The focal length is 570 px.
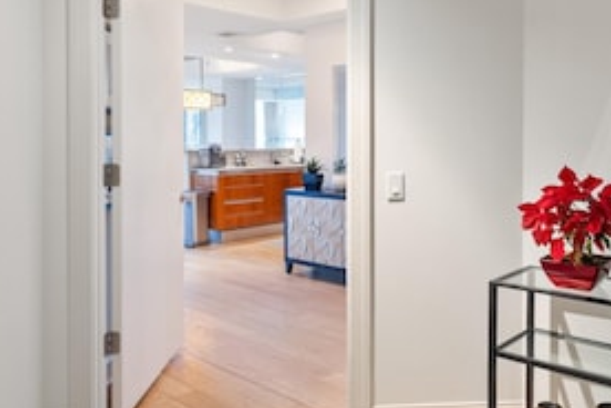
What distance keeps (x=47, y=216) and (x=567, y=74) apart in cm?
214

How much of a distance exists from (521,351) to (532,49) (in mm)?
1230

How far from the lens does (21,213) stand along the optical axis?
89.7 inches

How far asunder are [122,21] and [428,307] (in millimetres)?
1778

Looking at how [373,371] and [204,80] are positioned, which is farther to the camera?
[204,80]

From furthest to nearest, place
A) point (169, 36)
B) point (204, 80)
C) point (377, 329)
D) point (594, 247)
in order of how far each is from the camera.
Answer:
1. point (204, 80)
2. point (169, 36)
3. point (377, 329)
4. point (594, 247)

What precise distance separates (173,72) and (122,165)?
772 millimetres

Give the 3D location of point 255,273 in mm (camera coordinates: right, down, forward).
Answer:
(-408, 602, 5395)

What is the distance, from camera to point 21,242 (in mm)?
2291

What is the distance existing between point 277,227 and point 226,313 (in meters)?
3.34

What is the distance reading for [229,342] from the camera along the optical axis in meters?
3.69

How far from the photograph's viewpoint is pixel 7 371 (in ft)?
7.49

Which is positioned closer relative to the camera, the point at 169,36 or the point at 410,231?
the point at 410,231

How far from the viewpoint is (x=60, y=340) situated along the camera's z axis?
2488 millimetres

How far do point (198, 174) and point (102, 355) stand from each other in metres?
4.48

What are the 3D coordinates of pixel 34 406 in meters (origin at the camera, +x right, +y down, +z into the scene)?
(-1.03, 0.77, 2.47)

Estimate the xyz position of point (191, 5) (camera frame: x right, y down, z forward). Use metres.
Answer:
(-0.98, -1.79, 5.10)

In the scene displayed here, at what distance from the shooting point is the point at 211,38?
6.67 meters

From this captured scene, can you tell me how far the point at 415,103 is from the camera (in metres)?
2.29

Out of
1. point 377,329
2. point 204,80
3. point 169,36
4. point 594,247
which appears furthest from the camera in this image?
point 204,80

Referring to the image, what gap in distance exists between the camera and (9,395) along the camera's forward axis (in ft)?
7.58

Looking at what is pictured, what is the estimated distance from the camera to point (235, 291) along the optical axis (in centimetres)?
482
